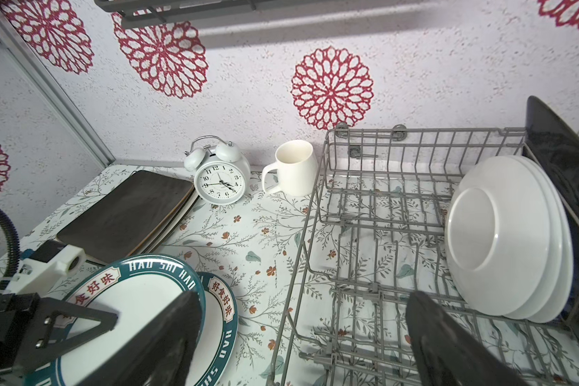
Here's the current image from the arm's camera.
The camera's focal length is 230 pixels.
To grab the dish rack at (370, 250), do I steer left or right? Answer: My answer: right.
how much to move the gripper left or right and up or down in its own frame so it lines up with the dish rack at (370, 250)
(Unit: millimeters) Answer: The sideways and vertical offset from the gripper's axis to the dish rack at (370, 250) is 112 mm right and 204 mm down.
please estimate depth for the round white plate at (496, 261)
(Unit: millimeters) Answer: It's 252 mm away.
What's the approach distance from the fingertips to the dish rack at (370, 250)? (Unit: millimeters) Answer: Around 244 mm to go.
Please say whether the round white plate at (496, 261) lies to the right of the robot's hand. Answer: Yes.
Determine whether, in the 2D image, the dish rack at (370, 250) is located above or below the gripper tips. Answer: The dish rack at (370, 250) appears above the gripper tips in the 2D image.
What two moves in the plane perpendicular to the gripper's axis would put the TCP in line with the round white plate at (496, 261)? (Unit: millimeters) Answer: Move the gripper 206 mm right and 105 mm down.
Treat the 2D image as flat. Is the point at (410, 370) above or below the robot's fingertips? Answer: The point at (410, 370) appears below the robot's fingertips in the 2D image.
